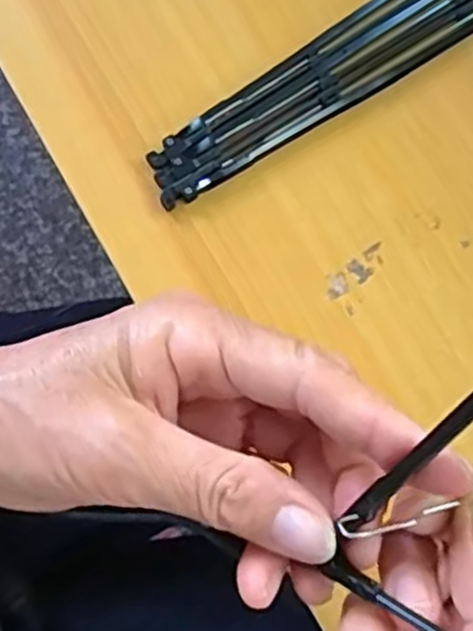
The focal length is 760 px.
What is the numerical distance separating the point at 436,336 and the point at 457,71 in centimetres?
11.7

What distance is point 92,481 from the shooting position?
202 mm

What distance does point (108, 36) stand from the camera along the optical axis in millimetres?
328

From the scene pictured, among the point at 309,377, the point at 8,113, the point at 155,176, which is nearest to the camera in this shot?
the point at 309,377

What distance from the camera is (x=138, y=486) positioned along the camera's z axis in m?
0.202

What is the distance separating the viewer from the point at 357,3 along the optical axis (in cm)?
33.2

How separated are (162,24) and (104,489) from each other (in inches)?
8.55

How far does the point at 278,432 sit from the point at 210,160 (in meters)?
0.136

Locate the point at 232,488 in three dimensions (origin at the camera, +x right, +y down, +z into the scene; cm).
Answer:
(-0.1, 4.5, 20.2)

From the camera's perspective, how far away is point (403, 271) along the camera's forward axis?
321 millimetres

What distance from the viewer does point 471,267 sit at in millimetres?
322

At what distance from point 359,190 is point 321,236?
0.026 metres

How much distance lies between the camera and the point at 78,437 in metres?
0.201

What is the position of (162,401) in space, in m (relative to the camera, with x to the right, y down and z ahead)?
(-0.021, 0.024, 0.213)

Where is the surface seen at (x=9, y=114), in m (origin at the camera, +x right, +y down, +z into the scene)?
(-0.267, -0.236, 0.865)

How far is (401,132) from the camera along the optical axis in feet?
1.076

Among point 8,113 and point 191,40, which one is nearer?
point 191,40

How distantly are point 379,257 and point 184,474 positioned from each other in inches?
6.09

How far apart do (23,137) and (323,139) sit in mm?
625

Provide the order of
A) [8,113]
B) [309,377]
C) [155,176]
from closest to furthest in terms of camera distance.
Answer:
[309,377] < [155,176] < [8,113]

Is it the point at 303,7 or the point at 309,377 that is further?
the point at 303,7

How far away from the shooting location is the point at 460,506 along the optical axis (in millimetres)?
201

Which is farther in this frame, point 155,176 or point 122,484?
point 155,176
